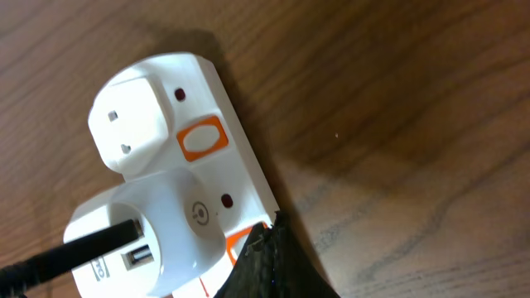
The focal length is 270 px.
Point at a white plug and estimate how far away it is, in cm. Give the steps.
Pixel: (127, 123)
Edges: (113, 85), (145, 166)
Size in pixels = √((145 - 113)² + (166 - 85)²) = 87 px
Physical size ≈ 4.4 cm
Depth = focal length × physical size / size in pixels = 270 × 4.4 / 87 = 13.7 cm
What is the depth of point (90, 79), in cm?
17.8
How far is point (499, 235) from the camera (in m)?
0.108
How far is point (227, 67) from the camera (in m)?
0.143
